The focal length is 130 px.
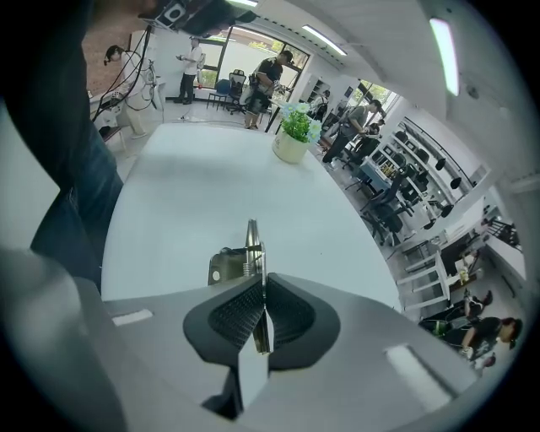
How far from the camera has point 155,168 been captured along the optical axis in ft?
0.716

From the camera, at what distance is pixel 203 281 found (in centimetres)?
14.9

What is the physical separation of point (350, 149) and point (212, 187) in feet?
12.896

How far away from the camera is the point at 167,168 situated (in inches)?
9.06

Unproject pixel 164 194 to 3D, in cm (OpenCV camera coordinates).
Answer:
(-18.8, -3.2, 19.6)

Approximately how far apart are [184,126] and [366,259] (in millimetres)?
691

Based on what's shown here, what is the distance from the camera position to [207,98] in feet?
9.867

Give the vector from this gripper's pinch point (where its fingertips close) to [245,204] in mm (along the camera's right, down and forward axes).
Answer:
(-36, -68, 141)

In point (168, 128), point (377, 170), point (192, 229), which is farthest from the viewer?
point (377, 170)

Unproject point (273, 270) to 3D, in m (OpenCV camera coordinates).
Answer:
(0.011, 0.093, 0.193)

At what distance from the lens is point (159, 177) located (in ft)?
0.694

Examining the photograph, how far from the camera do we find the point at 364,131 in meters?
1.637

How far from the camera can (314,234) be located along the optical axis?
26.3cm

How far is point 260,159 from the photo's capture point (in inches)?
14.23

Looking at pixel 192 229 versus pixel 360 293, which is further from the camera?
pixel 360 293

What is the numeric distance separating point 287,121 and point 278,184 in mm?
195

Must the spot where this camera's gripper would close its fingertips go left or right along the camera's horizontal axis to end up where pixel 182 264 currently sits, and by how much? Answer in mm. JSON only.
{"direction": "left", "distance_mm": 109}

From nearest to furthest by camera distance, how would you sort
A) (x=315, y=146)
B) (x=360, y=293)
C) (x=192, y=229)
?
(x=192, y=229) < (x=360, y=293) < (x=315, y=146)

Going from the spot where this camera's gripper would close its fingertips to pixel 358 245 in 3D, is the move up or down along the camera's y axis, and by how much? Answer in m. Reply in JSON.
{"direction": "down", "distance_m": 0.036}

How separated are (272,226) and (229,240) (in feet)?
0.282

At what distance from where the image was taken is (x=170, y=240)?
0.161 meters

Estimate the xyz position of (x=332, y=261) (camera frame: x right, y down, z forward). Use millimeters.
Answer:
(134, 103, 238)

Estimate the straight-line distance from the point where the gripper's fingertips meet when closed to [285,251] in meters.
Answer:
0.120

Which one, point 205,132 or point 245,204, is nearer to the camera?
point 245,204

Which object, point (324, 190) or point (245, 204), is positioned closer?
point (245, 204)

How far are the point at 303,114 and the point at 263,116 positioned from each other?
13.433 ft

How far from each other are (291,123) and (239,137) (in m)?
0.187
